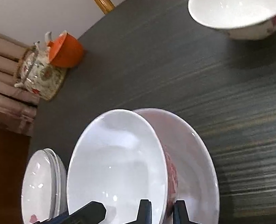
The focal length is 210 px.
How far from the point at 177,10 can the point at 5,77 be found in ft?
2.79

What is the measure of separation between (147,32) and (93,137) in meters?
0.23

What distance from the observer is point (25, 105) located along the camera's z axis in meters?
0.88

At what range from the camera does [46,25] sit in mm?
776

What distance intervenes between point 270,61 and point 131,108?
0.18m

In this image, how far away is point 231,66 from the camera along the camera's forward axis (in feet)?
0.64

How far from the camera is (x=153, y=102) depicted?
9.95 inches

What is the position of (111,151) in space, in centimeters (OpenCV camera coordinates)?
(-2.1, 3.0, 15.8)

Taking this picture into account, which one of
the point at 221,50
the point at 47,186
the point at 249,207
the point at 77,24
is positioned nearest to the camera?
the point at 249,207

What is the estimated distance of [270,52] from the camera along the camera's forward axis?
6.71 inches

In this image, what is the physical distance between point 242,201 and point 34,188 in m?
0.39

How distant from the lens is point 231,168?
0.16m

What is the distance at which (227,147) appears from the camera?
0.17 meters

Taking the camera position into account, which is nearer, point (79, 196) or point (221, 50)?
point (79, 196)

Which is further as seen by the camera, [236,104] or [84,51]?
[84,51]

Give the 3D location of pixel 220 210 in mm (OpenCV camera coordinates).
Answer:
(67, 80, 148)

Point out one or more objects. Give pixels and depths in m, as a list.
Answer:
- bigger bowl [195, 166]: 0.118 m

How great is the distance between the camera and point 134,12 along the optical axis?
39.2 cm
